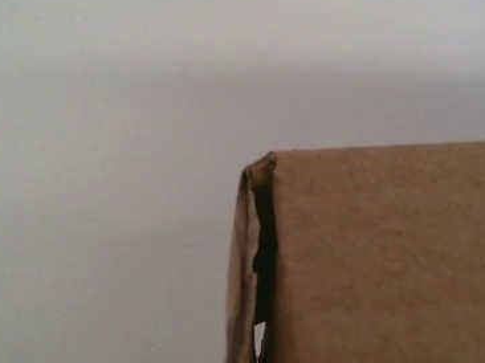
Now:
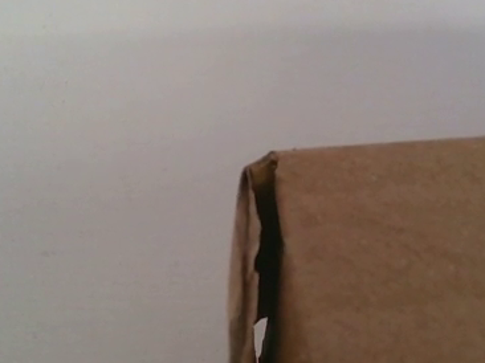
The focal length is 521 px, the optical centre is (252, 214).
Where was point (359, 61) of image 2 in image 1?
[409, 106]
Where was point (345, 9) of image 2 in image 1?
[395, 68]
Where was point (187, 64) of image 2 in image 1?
[283, 103]
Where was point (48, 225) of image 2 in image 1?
[187, 220]
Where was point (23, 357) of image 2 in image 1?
[174, 320]
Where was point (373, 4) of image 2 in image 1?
[415, 65]
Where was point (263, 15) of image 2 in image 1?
[336, 69]
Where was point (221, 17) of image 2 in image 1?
[306, 70]
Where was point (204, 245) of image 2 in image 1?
hidden
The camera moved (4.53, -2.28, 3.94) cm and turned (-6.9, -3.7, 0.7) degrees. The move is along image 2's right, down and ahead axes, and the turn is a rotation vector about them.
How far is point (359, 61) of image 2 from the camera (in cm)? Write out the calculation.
Match in image 1: (409, 106)
Lens distortion: small
With the camera's turn undone = (409, 106) rotated by (6.9, 3.7, -0.7) degrees = (451, 33)
Parallax in x = 451 - 359 = 92 px
Pixels from centre = 451 - 252 = 199 px
Depth = (focal length * move right - pixels from centre * move ahead) / parallax = (521 * 4.53 - 199 * 3.94) / 92 = (2360.13 - 784.06) / 92 = 1576.07 / 92 = 17.1 cm
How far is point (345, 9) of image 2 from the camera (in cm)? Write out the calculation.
Match in image 1: (395, 68)
Lens distortion: small
With the camera's turn undone = (395, 68) rotated by (6.9, 3.7, -0.7) degrees = (437, -8)
Parallax in x = 437 - 345 = 92 px
Pixels from centre = 437 - 252 = 185 px
Depth = (focal length * move right - pixels from centre * move ahead) / parallax = (521 * 4.53 - 185 * 3.94) / 92 = (2360.13 - 728.9) / 92 = 1631.23 / 92 = 17.7 cm
